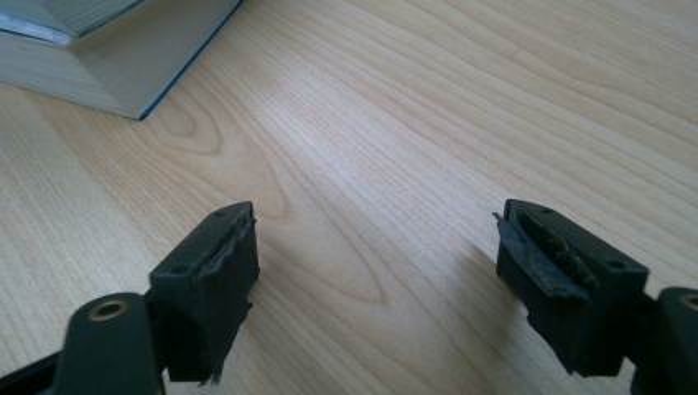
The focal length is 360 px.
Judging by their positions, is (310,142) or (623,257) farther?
(310,142)

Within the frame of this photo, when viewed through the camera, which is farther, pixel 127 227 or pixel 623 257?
pixel 127 227

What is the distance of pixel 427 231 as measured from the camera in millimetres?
111

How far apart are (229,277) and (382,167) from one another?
2.63 inches

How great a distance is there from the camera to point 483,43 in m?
0.156

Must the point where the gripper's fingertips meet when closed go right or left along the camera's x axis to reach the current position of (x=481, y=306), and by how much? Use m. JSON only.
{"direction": "right", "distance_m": 0.029}

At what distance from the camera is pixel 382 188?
119 millimetres

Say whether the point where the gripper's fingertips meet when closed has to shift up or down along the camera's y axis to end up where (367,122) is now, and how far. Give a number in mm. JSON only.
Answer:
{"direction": "up", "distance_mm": 36}

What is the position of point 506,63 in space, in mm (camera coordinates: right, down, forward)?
(67, -57, 149)

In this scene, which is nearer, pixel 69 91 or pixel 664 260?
pixel 664 260

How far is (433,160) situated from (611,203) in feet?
0.194

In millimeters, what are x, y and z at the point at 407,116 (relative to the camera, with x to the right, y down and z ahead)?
(23, -31, 134)

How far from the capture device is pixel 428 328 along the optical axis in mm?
97

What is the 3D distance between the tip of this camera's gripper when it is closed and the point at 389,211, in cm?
0.6

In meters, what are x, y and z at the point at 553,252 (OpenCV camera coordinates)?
(0.042, 0.011, 0.072)

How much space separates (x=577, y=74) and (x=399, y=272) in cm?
11.5

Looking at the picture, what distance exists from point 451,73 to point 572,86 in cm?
4.8

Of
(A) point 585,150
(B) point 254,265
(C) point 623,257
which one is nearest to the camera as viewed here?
(C) point 623,257

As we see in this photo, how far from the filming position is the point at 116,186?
11.9 cm

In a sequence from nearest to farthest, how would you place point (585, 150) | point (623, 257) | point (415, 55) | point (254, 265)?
point (623, 257)
point (254, 265)
point (585, 150)
point (415, 55)

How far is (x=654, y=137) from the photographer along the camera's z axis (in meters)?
0.130

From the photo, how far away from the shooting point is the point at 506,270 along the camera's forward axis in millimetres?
94

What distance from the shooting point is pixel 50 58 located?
0.365ft

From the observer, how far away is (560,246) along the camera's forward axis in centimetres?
7.0

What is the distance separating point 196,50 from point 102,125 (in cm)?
4.9

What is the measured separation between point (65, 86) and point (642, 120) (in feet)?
0.697

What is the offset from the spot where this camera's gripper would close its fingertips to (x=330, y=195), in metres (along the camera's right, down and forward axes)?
(-0.015, -0.009, 0.005)
